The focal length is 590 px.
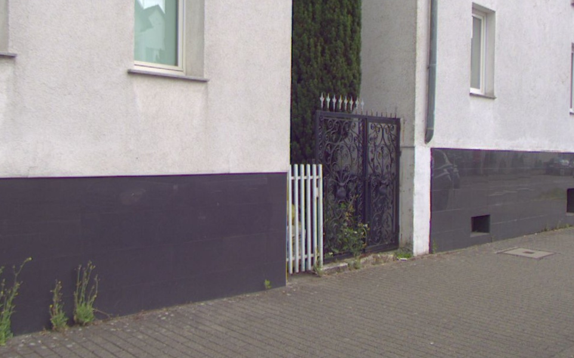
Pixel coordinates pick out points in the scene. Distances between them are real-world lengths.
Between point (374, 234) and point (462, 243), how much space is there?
1848 millimetres

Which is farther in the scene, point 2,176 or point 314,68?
point 314,68

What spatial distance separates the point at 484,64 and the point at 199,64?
20.8 feet

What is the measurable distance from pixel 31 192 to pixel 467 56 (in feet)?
23.9

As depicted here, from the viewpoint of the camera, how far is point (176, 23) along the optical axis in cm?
548

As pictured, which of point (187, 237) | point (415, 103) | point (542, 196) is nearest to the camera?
point (187, 237)

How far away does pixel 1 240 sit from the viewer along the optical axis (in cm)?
396

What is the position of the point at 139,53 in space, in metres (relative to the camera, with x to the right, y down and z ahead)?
(-1.31, -1.07, 5.11)

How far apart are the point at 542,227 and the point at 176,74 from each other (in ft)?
29.8

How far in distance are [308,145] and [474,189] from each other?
336cm

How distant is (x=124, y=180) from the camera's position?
471cm

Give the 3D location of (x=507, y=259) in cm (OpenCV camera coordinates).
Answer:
(295, 104, 851)

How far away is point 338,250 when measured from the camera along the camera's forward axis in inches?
290

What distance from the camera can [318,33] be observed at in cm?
751

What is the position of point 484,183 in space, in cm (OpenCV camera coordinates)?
(313, 5, 998)

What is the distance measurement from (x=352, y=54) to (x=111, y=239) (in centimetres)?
422

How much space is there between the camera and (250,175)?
5812 millimetres

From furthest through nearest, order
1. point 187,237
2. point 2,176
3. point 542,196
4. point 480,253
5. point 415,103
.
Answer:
point 542,196 > point 480,253 > point 415,103 > point 187,237 > point 2,176

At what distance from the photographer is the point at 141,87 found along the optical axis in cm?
483

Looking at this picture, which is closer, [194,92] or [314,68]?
[194,92]

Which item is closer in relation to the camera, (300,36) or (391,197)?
(300,36)

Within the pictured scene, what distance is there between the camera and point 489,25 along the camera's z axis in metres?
10.3

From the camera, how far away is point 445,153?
29.6 ft
